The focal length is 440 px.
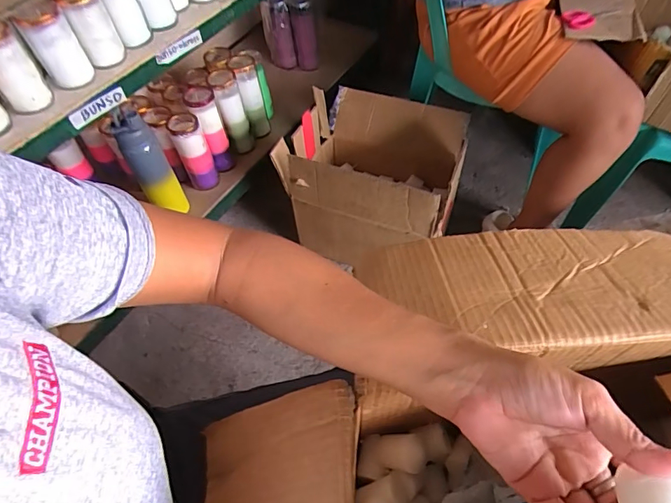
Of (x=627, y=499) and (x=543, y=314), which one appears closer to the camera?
(x=627, y=499)

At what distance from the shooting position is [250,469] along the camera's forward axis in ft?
1.13

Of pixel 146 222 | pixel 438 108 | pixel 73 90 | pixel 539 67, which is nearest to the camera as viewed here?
pixel 146 222

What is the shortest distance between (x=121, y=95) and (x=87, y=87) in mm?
54

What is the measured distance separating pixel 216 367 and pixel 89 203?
90.6cm

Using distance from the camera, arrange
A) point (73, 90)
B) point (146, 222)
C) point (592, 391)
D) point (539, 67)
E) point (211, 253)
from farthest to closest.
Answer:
point (539, 67) > point (73, 90) > point (211, 253) > point (146, 222) > point (592, 391)

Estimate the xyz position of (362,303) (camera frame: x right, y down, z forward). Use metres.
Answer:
(0.020, 0.038, 0.318)

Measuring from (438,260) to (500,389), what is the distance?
0.18 meters

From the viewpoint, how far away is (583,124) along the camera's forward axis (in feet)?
2.83

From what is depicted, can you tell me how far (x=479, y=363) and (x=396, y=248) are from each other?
20.0 cm

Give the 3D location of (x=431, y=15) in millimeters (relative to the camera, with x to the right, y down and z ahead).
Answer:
(222, -543, 1016)

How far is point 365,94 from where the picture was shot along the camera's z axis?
1213mm

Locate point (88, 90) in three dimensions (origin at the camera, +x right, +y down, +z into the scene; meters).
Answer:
(-0.416, -0.273, 0.780)

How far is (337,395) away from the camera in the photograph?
0.32 m

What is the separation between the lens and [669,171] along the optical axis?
1.54 meters

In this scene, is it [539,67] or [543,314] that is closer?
[543,314]

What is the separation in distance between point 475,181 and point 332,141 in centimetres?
50.1

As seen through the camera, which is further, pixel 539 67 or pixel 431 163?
pixel 431 163

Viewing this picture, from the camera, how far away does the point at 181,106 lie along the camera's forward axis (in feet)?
3.71

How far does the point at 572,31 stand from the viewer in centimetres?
85.2

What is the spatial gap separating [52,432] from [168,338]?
0.99m

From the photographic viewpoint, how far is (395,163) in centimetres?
121.3

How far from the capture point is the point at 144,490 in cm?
25.1
